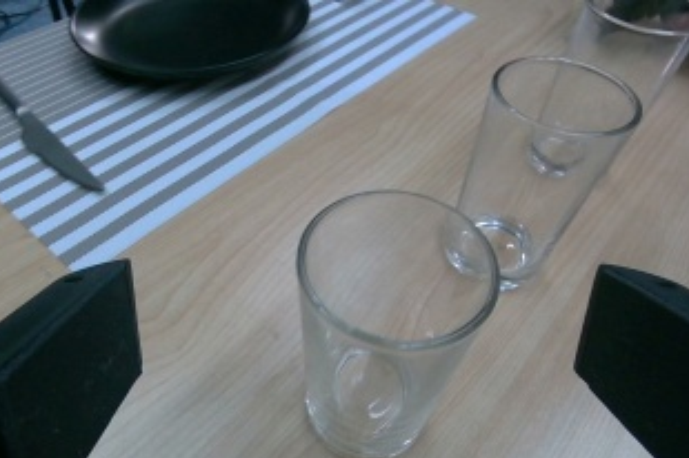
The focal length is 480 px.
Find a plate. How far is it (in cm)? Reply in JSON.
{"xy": [165, 38], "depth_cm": 44.1}
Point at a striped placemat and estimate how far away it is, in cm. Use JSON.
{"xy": [167, 138], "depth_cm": 36.2}
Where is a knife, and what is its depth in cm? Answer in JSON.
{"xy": [43, 143], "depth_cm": 35.4}
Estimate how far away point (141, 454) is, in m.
0.22
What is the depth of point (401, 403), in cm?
17.6
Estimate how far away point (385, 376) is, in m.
0.16
